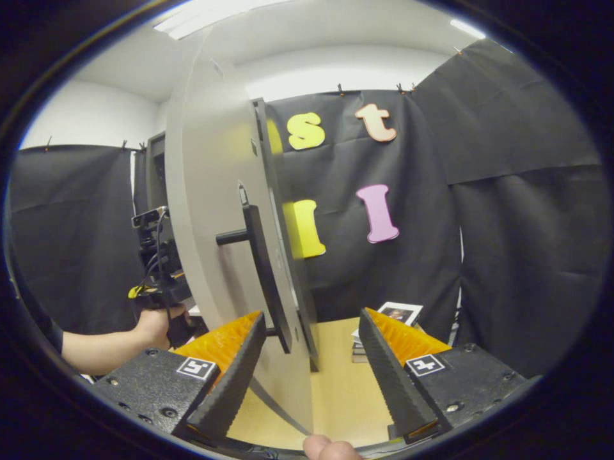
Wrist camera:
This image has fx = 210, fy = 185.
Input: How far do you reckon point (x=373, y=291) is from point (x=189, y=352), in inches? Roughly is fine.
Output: 36
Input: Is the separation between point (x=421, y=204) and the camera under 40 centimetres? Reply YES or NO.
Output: NO
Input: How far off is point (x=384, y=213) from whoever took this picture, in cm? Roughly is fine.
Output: 87
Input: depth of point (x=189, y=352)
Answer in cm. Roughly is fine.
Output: 8
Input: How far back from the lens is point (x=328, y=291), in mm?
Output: 881
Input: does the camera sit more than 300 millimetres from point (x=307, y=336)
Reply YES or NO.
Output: YES
